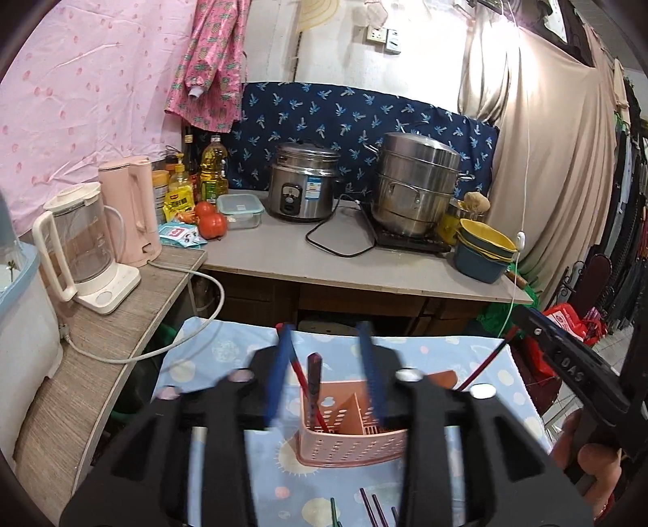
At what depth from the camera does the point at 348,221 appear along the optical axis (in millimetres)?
947

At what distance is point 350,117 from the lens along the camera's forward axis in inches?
35.55

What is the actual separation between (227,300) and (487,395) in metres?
0.801

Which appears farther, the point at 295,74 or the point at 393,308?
the point at 295,74

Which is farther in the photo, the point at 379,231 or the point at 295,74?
the point at 295,74

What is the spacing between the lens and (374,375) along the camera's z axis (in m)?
0.082

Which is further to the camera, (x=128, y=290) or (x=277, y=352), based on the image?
(x=128, y=290)

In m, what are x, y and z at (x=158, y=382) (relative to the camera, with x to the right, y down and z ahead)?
(-0.279, 0.201, 0.316)

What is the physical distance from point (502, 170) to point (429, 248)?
1.793 feet

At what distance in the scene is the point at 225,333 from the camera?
443 mm

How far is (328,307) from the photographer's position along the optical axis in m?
0.772

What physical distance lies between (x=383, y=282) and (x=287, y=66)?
1.024 metres

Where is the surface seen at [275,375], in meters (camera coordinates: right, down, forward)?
(-0.017, 0.040, 0.081)

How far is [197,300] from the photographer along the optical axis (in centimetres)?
72.8

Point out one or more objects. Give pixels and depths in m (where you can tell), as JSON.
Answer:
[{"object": "blender jug", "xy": [81, 247]}, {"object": "steel steamer pot", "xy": [417, 187], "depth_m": 0.690}, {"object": "pink perforated utensil caddy", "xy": [348, 438], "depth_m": 0.191}, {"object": "rice cooker", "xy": [304, 187], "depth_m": 0.780}, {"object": "dark red chopstick", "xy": [314, 381]}, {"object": "blue dotted tablecloth", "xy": [211, 357], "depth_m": 0.388}]

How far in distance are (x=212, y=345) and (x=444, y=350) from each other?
0.471 metres

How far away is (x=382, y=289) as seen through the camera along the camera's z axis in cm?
61.2

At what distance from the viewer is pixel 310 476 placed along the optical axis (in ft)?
0.796
